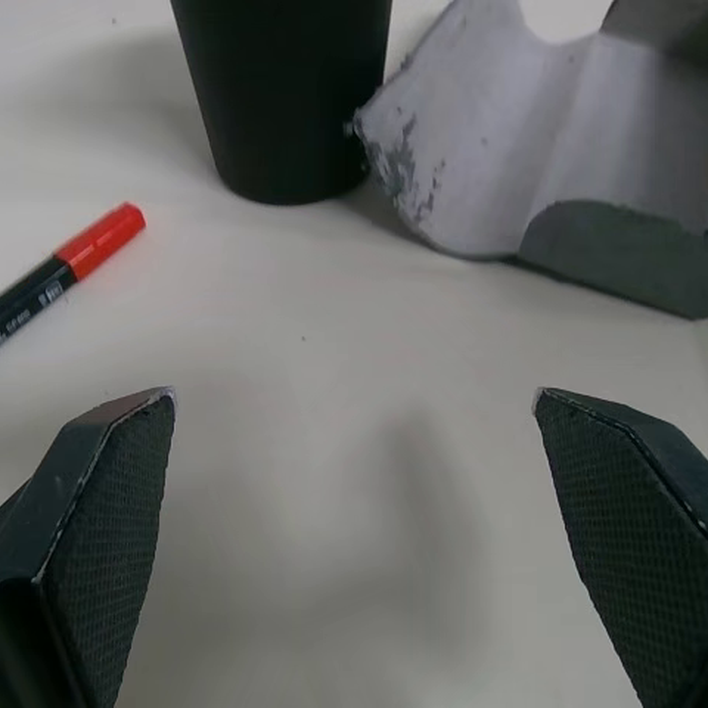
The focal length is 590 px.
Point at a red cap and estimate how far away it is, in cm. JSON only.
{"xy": [99, 242], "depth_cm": 18.8}
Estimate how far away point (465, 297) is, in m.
0.172
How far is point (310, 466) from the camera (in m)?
0.137
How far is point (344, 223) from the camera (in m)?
0.195
